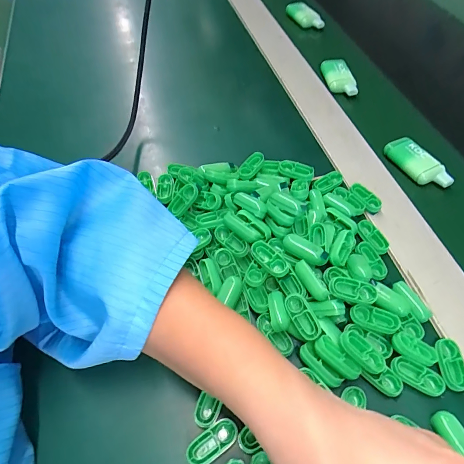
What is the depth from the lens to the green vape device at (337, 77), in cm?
45.3
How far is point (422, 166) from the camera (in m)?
0.354
